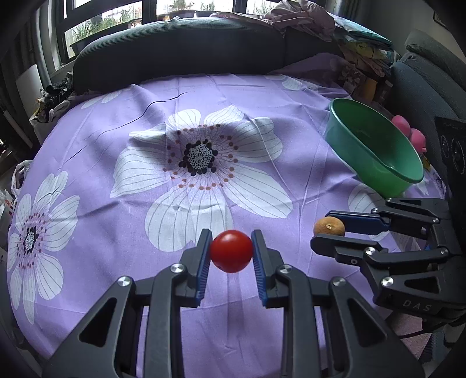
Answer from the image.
> If a spotlight crossed the photo starting at the right edge, would it light the dull tan little fruit at <329, 225> before or after lighting the centre?
Before.
> Which side of the frame should the arm head for if it wants to touch the dull tan little fruit at <329, 225>: left or right?
Right.
> Facing the lens head-on, would the purple flowered cloth at <136, 169> be off to your right or left?
Right.
